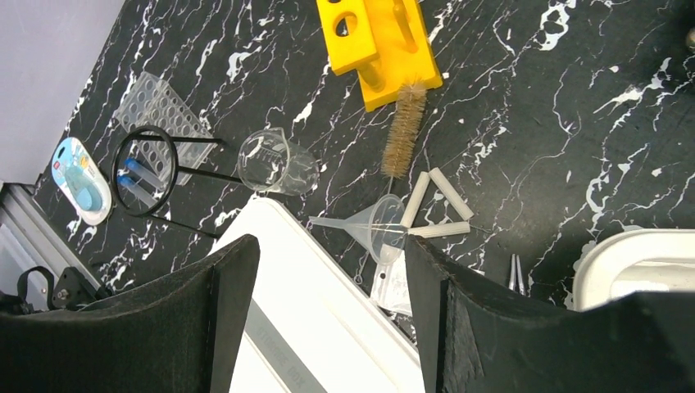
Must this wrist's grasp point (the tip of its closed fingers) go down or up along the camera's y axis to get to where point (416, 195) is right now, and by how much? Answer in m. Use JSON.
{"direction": "up", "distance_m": 0.022}

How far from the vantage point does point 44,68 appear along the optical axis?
0.537 metres

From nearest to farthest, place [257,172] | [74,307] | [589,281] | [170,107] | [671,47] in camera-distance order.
[589,281] → [671,47] → [257,172] → [170,107] → [74,307]

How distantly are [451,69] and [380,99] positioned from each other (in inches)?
2.87

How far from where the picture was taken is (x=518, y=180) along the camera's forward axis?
31.0cm

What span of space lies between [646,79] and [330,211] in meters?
0.294

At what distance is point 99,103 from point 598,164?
0.646 meters

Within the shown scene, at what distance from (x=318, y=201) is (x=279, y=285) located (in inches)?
3.87

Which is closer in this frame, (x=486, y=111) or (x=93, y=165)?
(x=486, y=111)

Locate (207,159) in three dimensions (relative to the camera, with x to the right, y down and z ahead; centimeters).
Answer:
(-17.7, -5.2, 44.6)

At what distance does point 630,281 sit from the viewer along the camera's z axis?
0.268 metres

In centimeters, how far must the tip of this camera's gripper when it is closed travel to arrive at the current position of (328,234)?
22.5

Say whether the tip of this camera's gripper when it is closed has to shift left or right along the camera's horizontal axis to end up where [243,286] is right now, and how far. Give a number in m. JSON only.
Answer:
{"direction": "left", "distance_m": 0.030}

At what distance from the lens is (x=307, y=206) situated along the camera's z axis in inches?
15.18

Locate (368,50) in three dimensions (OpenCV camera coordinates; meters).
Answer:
(0.016, -0.117, 0.276)

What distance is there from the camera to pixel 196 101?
46.1 centimetres

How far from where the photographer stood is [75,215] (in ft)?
1.748

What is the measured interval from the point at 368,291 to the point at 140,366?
300 millimetres

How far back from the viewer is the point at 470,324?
71 millimetres

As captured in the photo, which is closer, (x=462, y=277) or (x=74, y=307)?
(x=462, y=277)

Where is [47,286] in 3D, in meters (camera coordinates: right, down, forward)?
(-0.438, 0.126, 0.511)

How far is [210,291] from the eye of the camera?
9.6 centimetres

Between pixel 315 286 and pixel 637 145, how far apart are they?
304 mm

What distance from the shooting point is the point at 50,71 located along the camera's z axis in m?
0.542

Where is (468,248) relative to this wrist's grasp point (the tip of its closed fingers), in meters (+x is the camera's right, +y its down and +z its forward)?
(0.116, 0.026, 0.171)

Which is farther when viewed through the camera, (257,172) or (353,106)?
(257,172)

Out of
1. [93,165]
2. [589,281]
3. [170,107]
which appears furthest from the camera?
[93,165]
